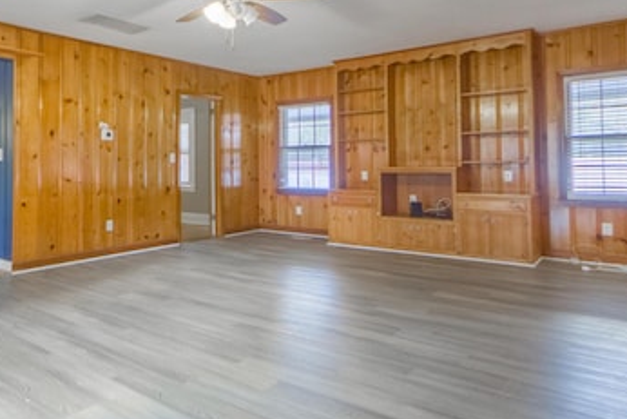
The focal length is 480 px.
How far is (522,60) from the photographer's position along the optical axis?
5781 mm

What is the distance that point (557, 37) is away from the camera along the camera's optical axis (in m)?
5.76

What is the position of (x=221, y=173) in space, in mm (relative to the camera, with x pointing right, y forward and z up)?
(-1470, 7436, 598)

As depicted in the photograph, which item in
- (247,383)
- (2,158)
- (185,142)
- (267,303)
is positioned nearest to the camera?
(247,383)

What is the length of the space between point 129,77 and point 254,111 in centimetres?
264

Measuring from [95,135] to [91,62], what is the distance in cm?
87

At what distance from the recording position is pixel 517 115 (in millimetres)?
5982

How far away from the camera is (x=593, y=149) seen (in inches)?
227

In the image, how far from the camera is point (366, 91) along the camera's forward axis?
696 cm

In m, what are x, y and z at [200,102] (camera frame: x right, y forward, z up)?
(-2.06, 8.29, 1.94)

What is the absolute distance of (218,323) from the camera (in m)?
3.47

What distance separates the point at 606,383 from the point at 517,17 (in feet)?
12.0

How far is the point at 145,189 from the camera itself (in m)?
6.13

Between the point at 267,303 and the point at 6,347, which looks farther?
the point at 267,303

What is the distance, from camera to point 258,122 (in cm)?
812

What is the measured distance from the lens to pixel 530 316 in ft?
12.8

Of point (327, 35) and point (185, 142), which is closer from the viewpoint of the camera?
point (327, 35)

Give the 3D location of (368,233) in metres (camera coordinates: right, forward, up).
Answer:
(0.68, 6.63, -0.26)

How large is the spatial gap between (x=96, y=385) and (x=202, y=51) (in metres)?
4.60

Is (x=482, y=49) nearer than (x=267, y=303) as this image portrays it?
No

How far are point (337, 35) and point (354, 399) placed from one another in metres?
4.17

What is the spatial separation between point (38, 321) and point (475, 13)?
476 centimetres

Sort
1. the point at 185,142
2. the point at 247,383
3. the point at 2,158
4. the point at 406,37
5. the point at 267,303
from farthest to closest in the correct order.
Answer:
the point at 185,142 → the point at 406,37 → the point at 2,158 → the point at 267,303 → the point at 247,383
